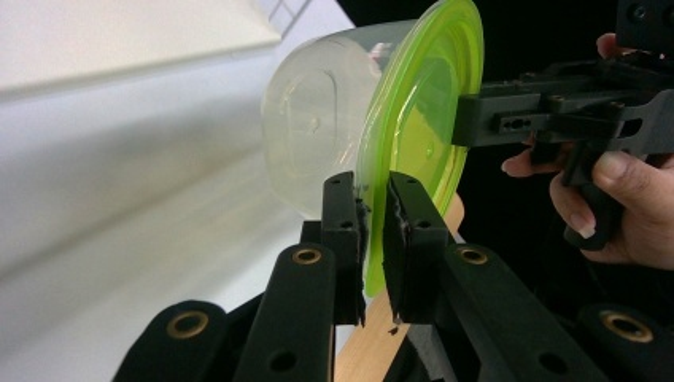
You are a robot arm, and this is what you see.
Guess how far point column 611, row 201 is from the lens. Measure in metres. 0.199 metres.
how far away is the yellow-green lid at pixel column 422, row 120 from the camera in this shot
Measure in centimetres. 15.8 centimetres.
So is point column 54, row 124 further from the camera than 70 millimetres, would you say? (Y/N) Y.
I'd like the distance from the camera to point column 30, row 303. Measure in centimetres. 14.8 centimetres.
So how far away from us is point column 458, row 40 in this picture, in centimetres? 13.8 centimetres.
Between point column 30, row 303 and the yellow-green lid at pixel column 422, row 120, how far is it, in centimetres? 19.0 centimetres.
